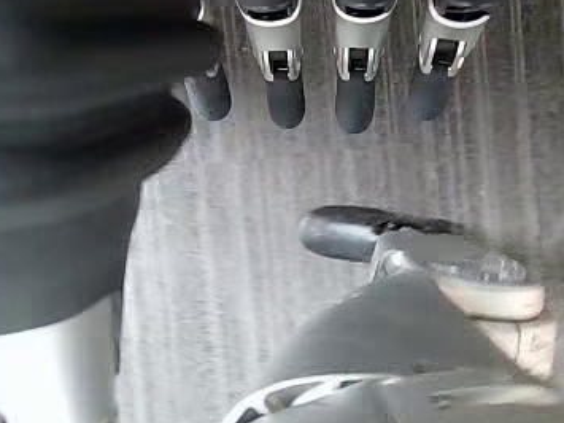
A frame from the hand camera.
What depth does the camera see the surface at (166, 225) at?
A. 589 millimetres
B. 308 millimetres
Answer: A. 589 millimetres
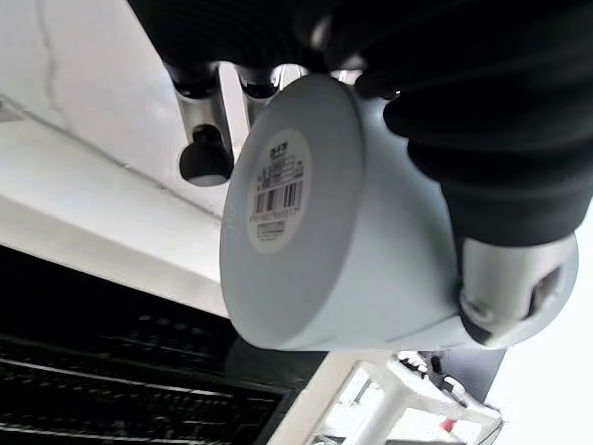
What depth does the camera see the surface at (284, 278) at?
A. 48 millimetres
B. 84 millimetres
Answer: B. 84 millimetres
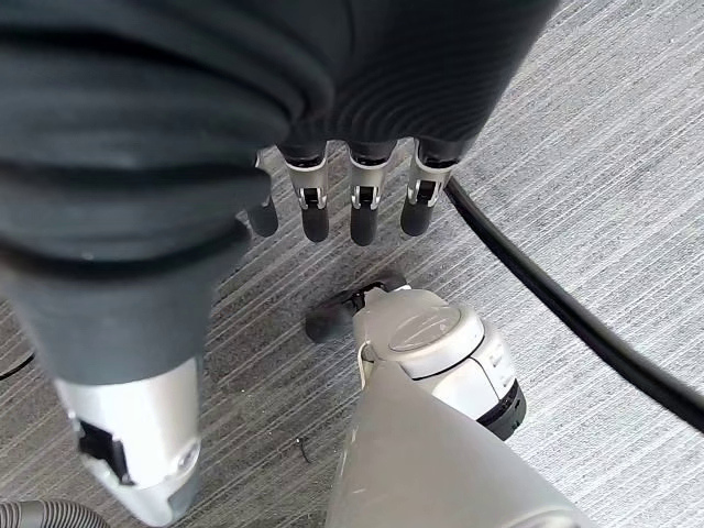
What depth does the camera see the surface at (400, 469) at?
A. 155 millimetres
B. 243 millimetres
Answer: A. 155 millimetres
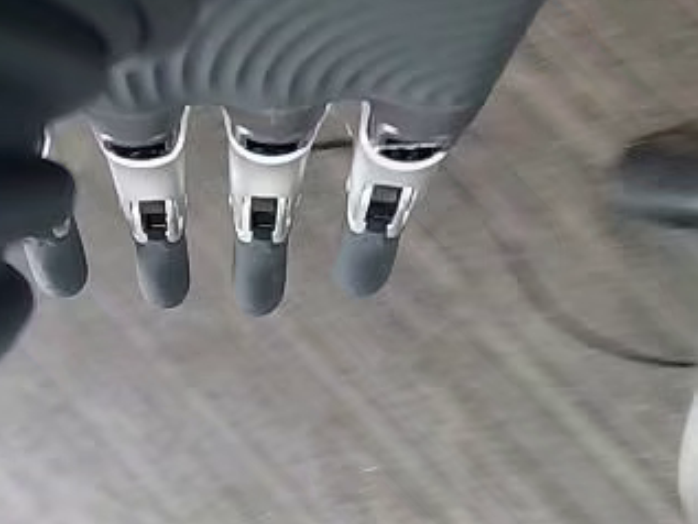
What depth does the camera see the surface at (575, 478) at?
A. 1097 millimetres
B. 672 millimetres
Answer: B. 672 millimetres
